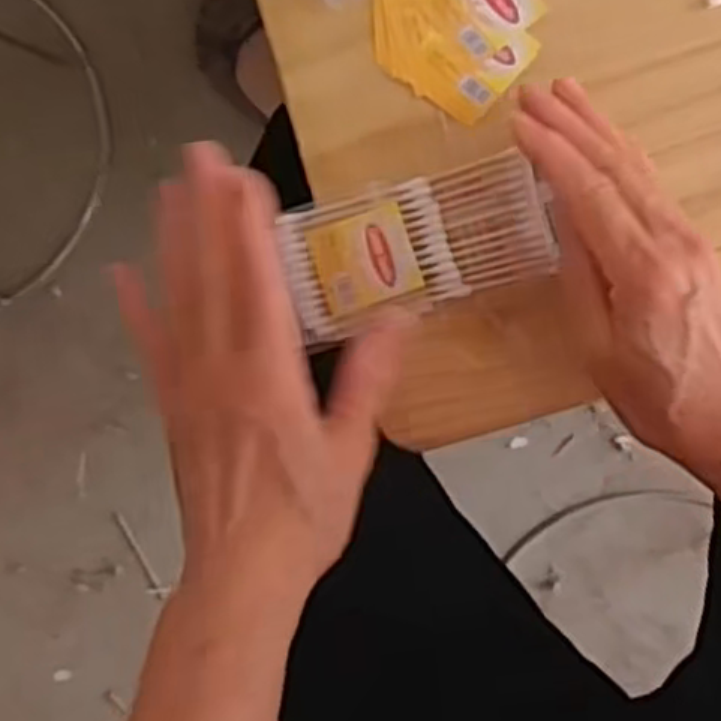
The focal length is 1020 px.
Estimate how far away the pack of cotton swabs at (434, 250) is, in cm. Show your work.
Edges: (288, 284), (549, 213)
Actual size ≈ 11.8 cm
Size in the image = √((549 − 288)² + (284 − 213)²) = 270 px
Distance = focal length × actual size / size in the image = 1020 × 11.8 / 270 = 44.6 cm
